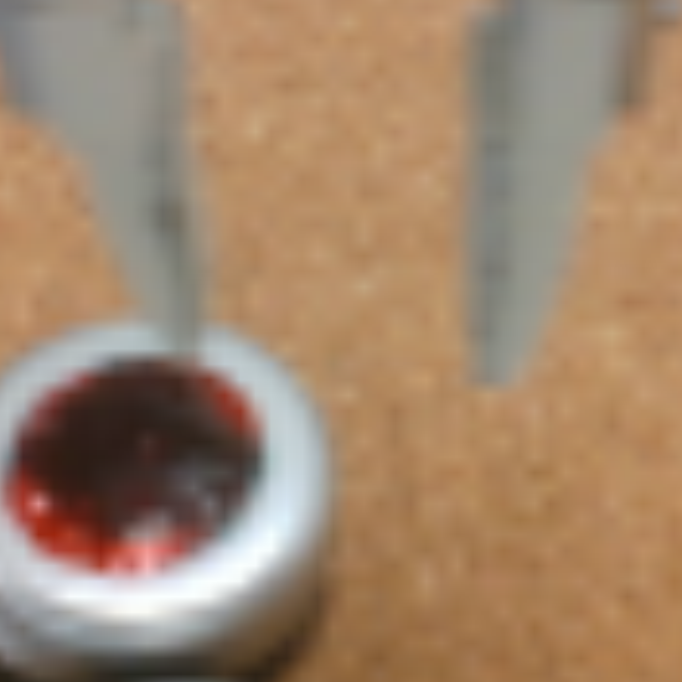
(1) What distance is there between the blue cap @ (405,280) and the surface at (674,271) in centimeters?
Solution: I'd need a view that shows the blue cap, and this one doesn't.
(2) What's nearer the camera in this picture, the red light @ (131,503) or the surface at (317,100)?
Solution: the red light @ (131,503)
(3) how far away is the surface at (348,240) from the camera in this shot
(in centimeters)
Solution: 35.7 cm
